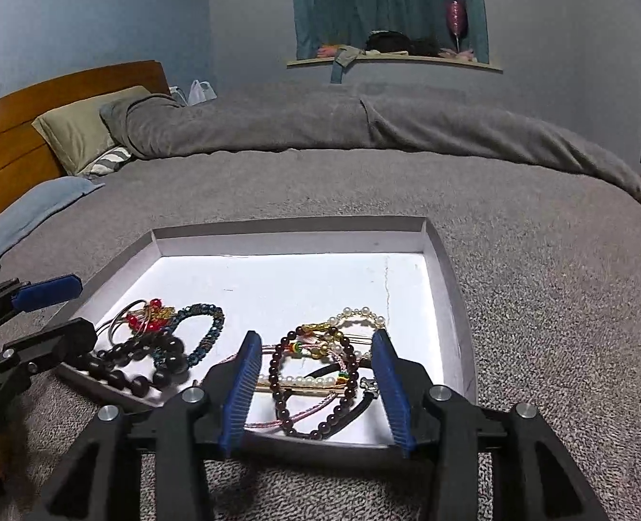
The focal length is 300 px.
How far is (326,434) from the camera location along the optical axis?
0.125 meters

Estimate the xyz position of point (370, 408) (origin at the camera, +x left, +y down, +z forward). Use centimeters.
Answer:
(-2.6, 7.5, 13.6)

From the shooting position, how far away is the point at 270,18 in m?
1.707

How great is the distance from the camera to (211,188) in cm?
50.6

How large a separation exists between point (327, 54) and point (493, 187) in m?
2.037

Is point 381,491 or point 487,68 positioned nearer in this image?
point 381,491

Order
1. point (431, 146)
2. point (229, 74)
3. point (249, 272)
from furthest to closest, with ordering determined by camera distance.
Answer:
point (229, 74)
point (431, 146)
point (249, 272)

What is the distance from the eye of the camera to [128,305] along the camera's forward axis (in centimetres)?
23.2

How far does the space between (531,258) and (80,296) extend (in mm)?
419

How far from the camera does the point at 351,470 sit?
0.106 m

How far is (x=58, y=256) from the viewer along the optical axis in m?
0.357

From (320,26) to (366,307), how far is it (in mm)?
2519

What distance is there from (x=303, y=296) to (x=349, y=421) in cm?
10.8

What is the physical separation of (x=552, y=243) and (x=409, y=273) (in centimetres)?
18.2

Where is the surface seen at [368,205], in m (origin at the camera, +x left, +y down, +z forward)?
(-0.059, -0.068, 0.359)

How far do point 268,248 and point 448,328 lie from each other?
178mm

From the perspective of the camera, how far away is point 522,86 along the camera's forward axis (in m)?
1.495

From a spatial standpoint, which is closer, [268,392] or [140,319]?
[268,392]

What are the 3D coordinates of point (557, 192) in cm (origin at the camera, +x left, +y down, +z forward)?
(-39.6, -11.5, 36.5)

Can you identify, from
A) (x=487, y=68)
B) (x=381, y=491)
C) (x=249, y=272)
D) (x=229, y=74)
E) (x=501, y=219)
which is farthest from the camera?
(x=229, y=74)

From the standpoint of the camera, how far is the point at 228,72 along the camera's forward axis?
202.2cm

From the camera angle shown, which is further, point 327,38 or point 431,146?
point 327,38

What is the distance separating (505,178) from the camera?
0.422m
